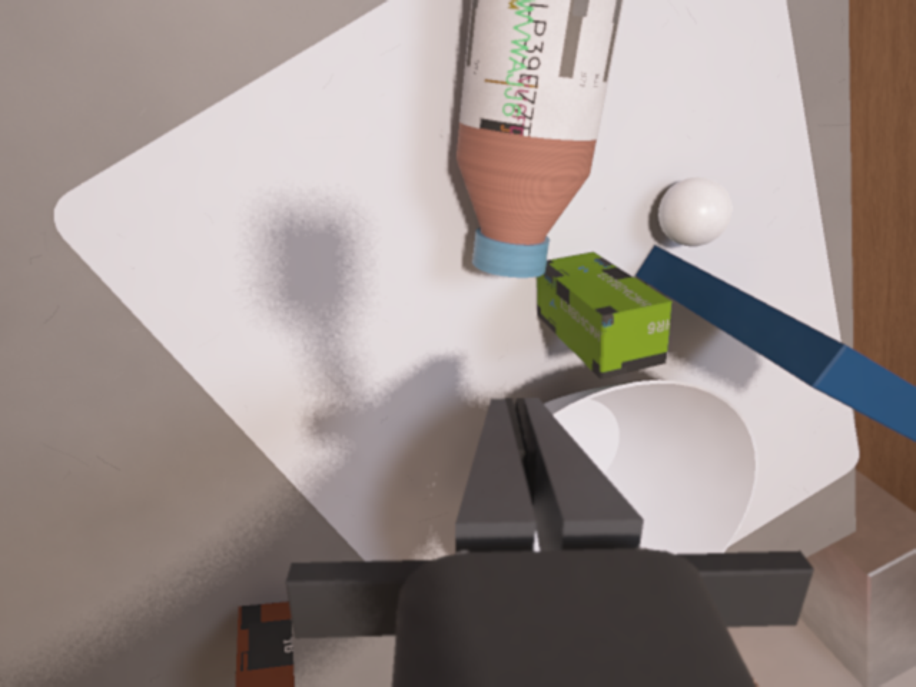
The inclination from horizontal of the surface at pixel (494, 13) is 62°.
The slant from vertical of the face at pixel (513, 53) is 48°.
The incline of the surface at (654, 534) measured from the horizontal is 55°.
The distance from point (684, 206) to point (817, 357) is 0.090 m.
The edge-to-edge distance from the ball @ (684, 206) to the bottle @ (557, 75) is 0.053 m.
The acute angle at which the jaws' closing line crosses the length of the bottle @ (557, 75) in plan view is 84°.
